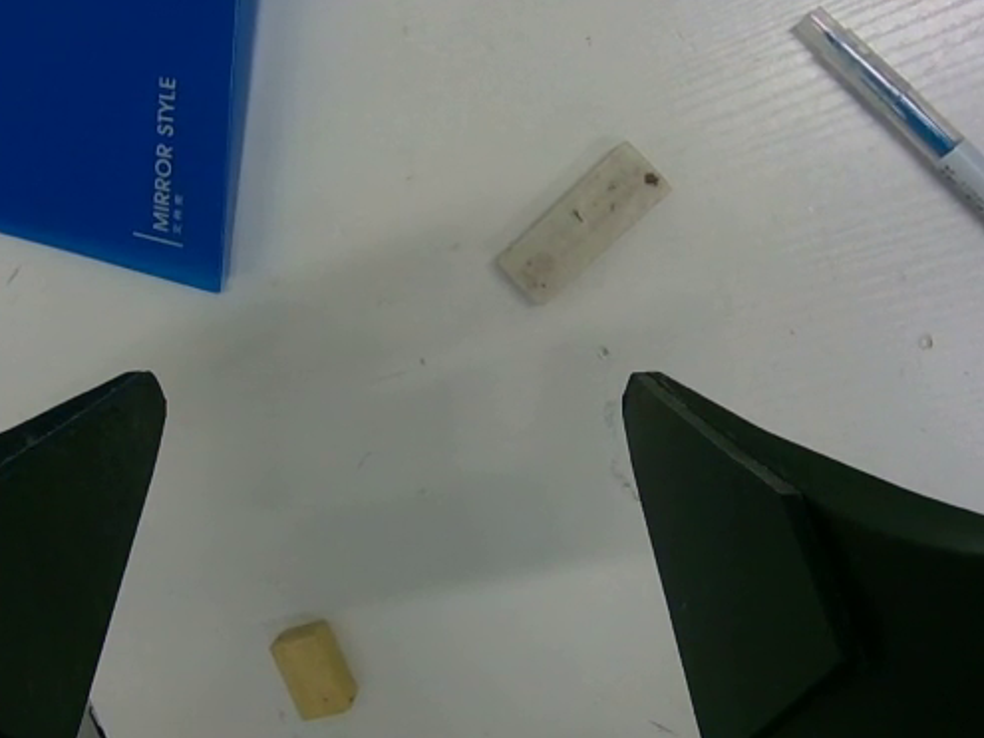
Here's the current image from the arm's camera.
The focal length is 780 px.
After a vertical flip of this frame, where would the small tan block at [321, 681] appear: left or right?
left
A person stands in front of the camera, facing it. Which of their hands, left or right, is farther from the small tan block at [321, 681]?
left
